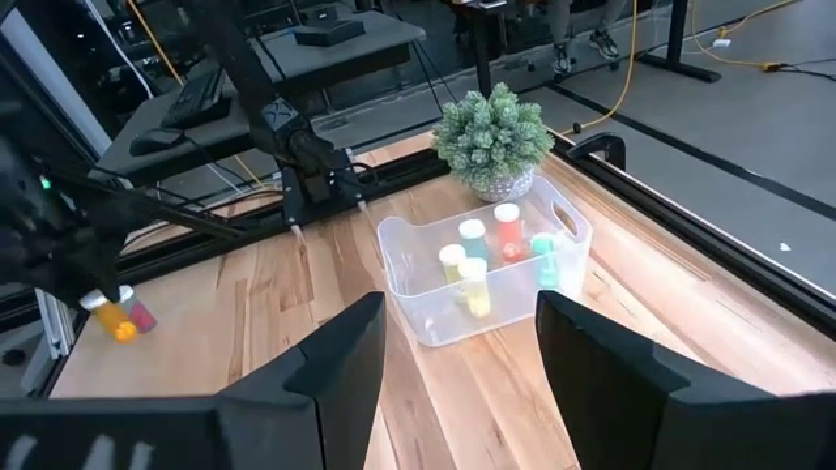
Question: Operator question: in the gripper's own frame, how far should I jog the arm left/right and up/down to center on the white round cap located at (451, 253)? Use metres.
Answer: 0.012 m to the right / 0.111 m down

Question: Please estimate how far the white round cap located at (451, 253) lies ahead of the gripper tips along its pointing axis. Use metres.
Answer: 0.291 m

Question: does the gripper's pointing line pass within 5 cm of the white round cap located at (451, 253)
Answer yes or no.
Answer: no

